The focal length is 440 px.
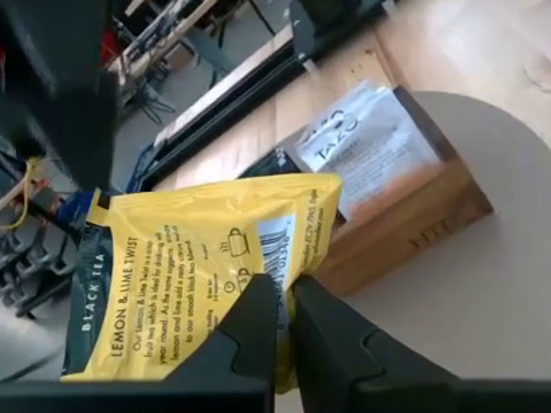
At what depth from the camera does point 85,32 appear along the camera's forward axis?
124 mm

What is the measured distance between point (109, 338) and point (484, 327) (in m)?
0.195

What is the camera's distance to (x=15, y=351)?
2.990 meters

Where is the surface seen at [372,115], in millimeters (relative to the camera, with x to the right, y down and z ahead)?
(55, -52, 258)

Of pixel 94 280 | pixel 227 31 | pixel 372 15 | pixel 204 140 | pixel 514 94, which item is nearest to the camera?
pixel 94 280

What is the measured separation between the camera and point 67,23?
0.404 feet

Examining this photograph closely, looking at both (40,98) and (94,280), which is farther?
(40,98)

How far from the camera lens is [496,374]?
209 mm

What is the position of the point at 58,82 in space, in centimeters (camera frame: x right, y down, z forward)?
(-6.0, -3.4, 11.7)

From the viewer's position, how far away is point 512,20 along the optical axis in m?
0.354

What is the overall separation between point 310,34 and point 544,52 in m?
0.285

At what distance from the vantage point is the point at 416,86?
1.259ft

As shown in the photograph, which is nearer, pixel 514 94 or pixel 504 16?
pixel 514 94

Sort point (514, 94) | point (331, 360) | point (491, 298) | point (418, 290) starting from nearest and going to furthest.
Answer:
1. point (331, 360)
2. point (491, 298)
3. point (418, 290)
4. point (514, 94)

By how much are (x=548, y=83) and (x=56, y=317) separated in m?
3.198

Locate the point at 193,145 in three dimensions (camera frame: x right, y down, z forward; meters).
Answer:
(-0.119, -0.088, 0.624)

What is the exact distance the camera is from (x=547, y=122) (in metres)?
0.277

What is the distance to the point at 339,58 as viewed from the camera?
1.659 ft

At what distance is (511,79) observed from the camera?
318 mm

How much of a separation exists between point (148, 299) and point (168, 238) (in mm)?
16

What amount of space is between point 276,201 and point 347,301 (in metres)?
0.196

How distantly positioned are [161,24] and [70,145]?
1.903 metres

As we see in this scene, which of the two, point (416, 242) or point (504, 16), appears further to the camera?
point (504, 16)
